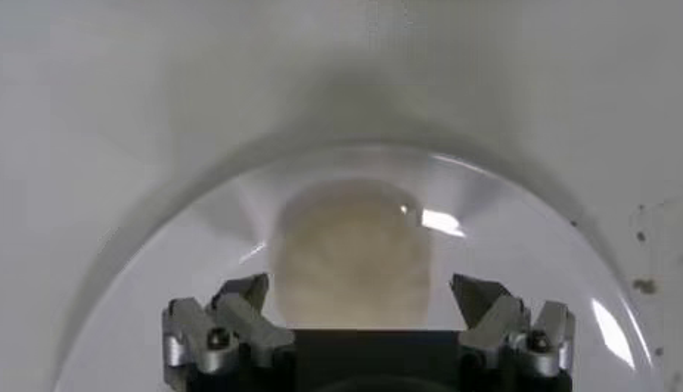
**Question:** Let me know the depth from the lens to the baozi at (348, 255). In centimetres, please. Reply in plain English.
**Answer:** Measured from the camera, the baozi at (348, 255) is 25.7 centimetres away.

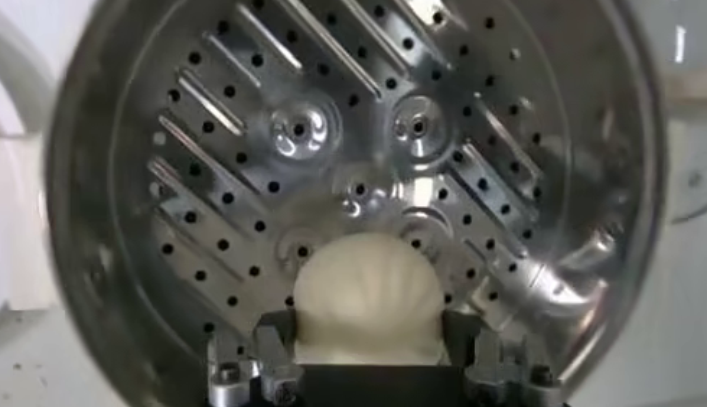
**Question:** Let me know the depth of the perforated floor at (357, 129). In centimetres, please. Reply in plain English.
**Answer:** Measured from the camera, the perforated floor at (357, 129) is 27.3 centimetres away.

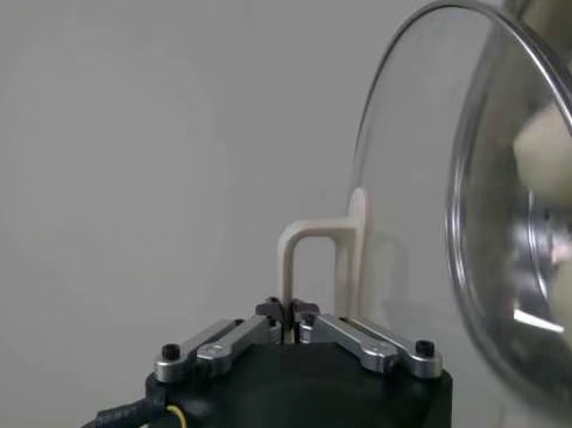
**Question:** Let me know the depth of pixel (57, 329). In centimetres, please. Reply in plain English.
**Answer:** Measured from the camera, pixel (57, 329) is 58.2 centimetres away.

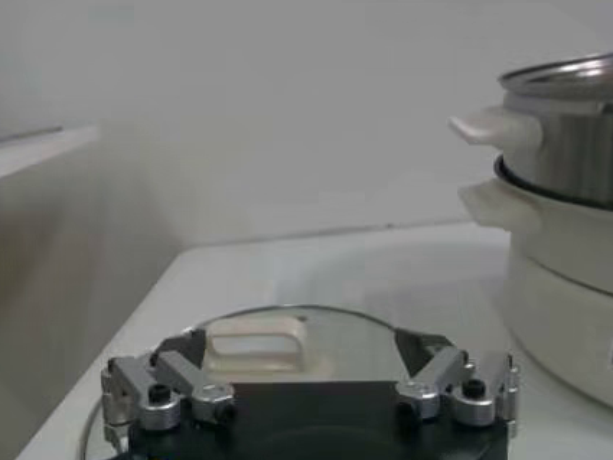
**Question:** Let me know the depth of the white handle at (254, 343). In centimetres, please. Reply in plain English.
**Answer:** Measured from the camera, the white handle at (254, 343) is 37.3 centimetres away.

